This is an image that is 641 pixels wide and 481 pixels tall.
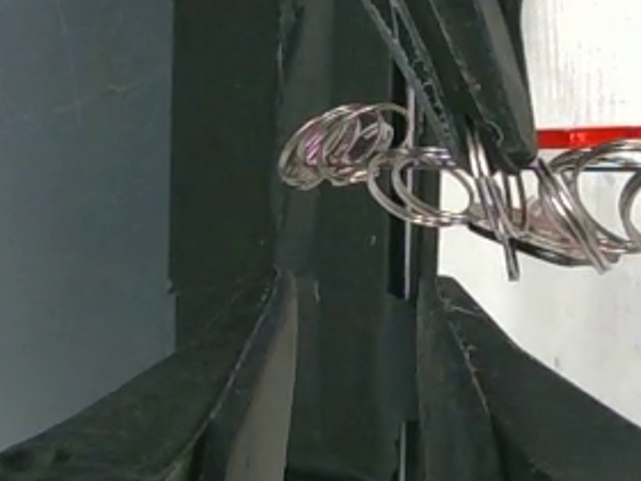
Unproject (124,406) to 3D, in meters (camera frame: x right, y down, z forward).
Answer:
(-0.019, 0.016, 0.090)

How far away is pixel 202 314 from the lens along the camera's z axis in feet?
1.56

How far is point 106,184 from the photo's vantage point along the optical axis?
50.9 centimetres

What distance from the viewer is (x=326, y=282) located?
17.01 inches

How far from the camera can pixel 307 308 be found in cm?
43.9

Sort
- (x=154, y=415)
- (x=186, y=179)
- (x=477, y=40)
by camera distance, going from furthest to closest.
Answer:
(x=186, y=179) → (x=477, y=40) → (x=154, y=415)

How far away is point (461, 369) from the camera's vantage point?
0.325 ft

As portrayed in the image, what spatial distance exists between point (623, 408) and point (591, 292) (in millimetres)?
48

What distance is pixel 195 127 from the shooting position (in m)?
0.47

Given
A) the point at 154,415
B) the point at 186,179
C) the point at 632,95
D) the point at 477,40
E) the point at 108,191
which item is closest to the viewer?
the point at 154,415

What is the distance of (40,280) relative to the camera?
1.784 feet

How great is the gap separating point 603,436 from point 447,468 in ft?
0.09

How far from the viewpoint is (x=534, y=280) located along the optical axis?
14.73 inches

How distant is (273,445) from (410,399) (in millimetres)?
301

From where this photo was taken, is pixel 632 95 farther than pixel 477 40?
Yes

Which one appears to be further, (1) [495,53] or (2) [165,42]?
(2) [165,42]

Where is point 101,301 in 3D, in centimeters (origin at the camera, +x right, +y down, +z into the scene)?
(-12.1, 3.3, 51.5)

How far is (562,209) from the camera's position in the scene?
0.15 meters

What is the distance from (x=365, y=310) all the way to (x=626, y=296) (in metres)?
0.12

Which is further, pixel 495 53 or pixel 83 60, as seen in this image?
pixel 83 60

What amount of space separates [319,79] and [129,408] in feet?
1.15

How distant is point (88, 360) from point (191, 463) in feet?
1.54

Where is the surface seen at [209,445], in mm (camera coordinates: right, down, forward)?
(-9, 18, 80)
